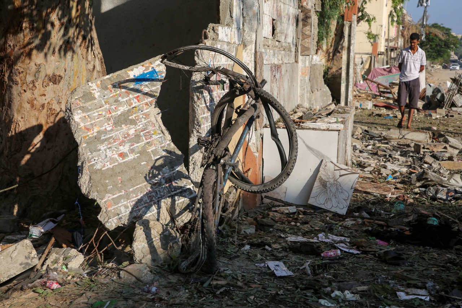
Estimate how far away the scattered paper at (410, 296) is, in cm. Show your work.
Edges: (397, 295), (429, 296)
Actual size ≈ 25.3 cm
Apparent size = √((429 - 397)² + (296 - 295)²) = 32 px
Focal length ≈ 370 px
Depth = focal length · actual size / apparent size = 370 · 25.3 / 32 = 292.5 cm
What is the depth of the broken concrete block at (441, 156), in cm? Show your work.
Edges: (431, 154), (449, 155)
Actual size ≈ 35.7 cm
Apparent size = √((449 - 431)² + (155 - 154)²) = 18 px
Depth = focal length · actual size / apparent size = 370 · 35.7 / 18 = 733.8 cm
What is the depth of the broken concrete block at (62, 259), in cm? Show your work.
Edges: (45, 260), (83, 260)
Actual size ≈ 35.0 cm
Apparent size = 83 - 45 = 38 px
Depth = focal length · actual size / apparent size = 370 · 35.0 / 38 = 340.8 cm
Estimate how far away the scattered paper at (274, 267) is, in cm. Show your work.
Edges: (255, 264), (293, 274)
Actual size ≈ 36.2 cm
Apparent size = √((293 - 255)² + (274 - 264)²) = 39 px
Depth = focal length · actual size / apparent size = 370 · 36.2 / 39 = 343.4 cm
